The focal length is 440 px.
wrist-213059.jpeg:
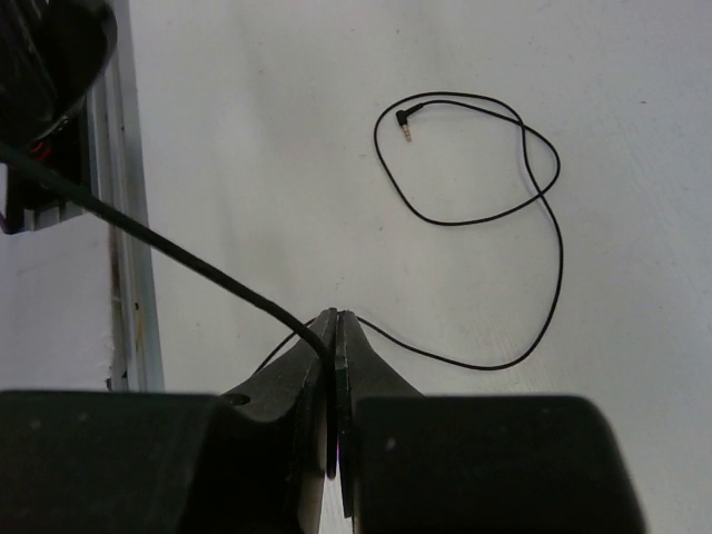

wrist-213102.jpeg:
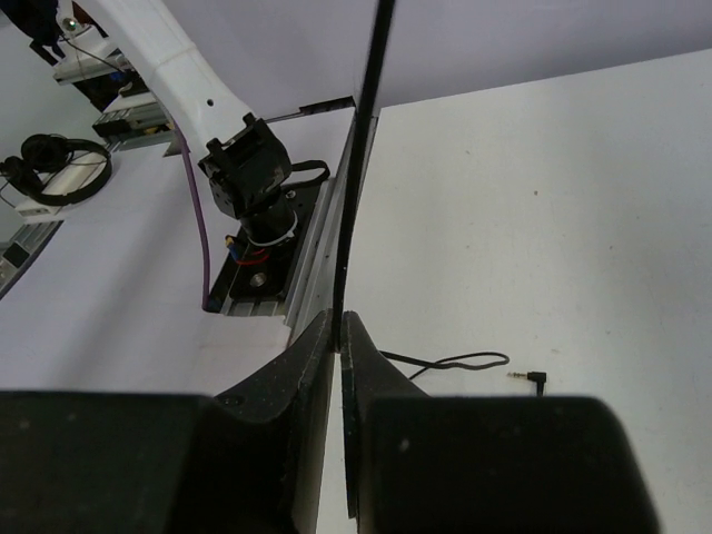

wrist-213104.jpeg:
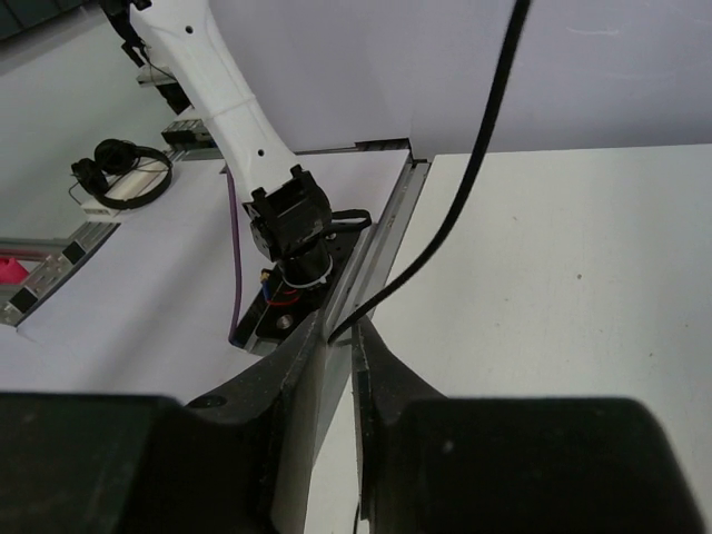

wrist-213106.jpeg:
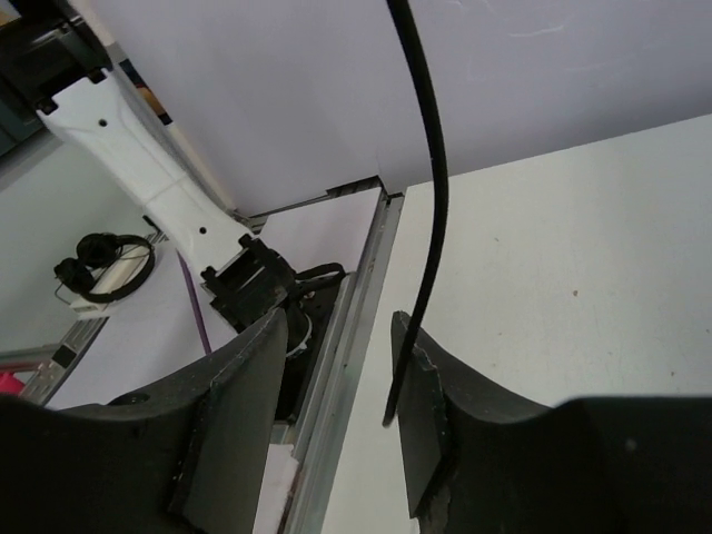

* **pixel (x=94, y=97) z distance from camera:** 362 millimeters
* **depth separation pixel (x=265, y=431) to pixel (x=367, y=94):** 494 millimeters
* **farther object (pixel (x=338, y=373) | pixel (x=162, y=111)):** Pixel (x=162, y=111)
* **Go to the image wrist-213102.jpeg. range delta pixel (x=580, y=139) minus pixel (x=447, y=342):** 130 millimeters
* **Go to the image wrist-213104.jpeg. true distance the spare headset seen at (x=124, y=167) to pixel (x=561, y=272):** 830 millimeters
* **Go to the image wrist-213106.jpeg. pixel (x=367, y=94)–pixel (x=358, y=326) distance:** 328 millimeters
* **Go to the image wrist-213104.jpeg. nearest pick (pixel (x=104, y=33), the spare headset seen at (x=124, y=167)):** The spare headset seen at (x=124, y=167)
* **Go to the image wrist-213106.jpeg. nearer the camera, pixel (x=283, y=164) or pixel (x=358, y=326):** Pixel (x=358, y=326)
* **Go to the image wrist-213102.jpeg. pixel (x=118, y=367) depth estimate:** 481 millimeters
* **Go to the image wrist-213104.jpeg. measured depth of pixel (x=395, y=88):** 674 millimeters
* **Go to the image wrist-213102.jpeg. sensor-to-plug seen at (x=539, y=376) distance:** 340 millimeters
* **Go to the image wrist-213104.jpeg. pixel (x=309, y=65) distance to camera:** 689 millimeters
